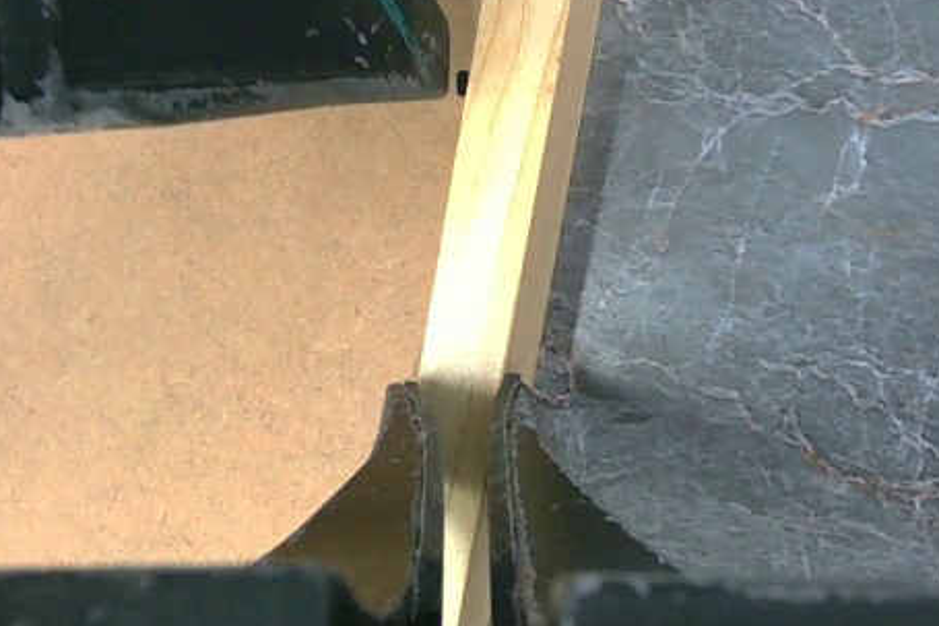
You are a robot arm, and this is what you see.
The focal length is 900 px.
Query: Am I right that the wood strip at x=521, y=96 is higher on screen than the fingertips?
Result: yes
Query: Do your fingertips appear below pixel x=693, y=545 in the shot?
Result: no
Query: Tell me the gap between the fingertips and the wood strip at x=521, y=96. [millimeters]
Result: 51 mm
